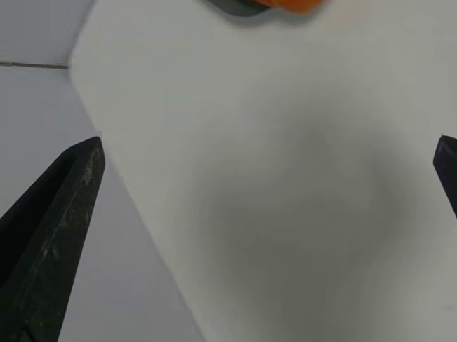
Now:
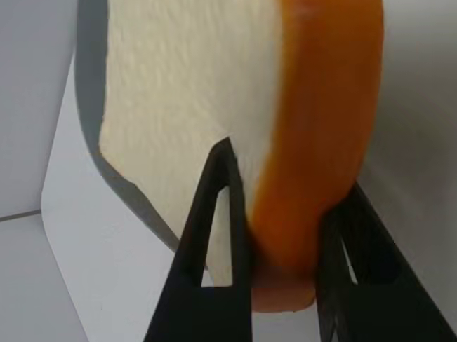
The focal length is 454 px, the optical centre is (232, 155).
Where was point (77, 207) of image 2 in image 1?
[118, 48]
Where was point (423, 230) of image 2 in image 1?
out of view
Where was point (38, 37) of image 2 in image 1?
out of view
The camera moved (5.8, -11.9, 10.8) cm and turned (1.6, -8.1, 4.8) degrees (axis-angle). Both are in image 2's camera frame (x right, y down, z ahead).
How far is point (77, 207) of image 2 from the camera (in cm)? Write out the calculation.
Same point in image 1: (118, 48)
Lens distortion: small
With the camera's turn undone = (118, 48) rotated by (-1.6, 8.1, -4.8) degrees = (177, 71)
Shift in y = 71 - 207 = -136 px
Pixels from centre = 71 - 155 = -84 px
Depth = (focal length × move down - pixels from centre × move ahead) / shift = (454 × (-11.9) - (-84) × 10.8) / (-136) = (-5402.6 - (-907.2)) / (-136) = -4495.4 / (-136) = 33.1 cm
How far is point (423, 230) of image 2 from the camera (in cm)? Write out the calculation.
Same point in image 1: out of view, so can't triangulate
Estimated depth ≈ 12.5 cm
